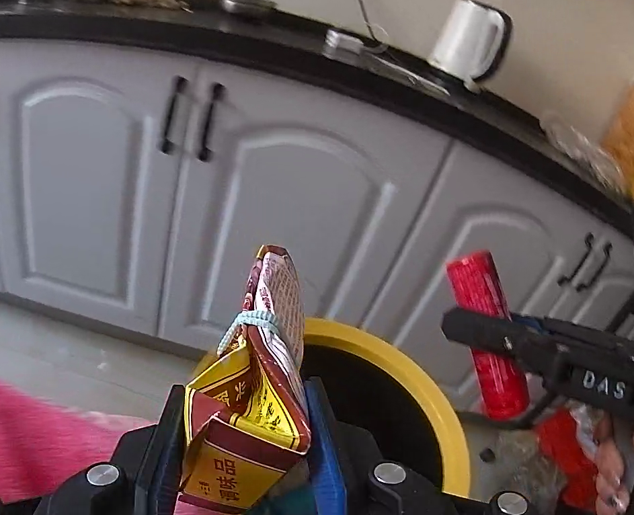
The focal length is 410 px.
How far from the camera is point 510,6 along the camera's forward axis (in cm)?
94.4

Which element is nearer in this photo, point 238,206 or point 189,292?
point 238,206

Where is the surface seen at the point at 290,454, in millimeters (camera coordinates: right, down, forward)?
(-5, 48, 93)

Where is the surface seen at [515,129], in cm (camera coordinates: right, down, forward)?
(39.0, -25.0, 71.2)

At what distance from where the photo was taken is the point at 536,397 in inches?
37.21

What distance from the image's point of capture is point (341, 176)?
65.1 cm

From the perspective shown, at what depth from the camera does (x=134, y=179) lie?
64.4 cm

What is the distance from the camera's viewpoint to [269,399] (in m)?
0.104

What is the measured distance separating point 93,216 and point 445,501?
0.758 metres

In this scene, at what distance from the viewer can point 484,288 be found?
0.209m

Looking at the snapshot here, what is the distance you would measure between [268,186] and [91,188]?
316 mm

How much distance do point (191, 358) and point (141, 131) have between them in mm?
553

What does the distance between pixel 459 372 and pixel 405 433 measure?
0.549 metres

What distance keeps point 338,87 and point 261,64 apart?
11.3 cm

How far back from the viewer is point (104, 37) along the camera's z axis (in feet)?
1.632

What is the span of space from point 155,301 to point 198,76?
0.461 m

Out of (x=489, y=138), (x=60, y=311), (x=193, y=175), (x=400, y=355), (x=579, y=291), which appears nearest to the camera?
(x=400, y=355)

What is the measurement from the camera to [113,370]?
846 mm

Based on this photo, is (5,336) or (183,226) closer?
(183,226)

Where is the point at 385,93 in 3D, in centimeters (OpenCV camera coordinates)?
(10.5, -23.6, 56.1)

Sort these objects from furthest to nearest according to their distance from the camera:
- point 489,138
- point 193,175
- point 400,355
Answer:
point 193,175, point 489,138, point 400,355

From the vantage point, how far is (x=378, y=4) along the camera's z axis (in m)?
0.962

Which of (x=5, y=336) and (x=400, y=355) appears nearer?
(x=400, y=355)
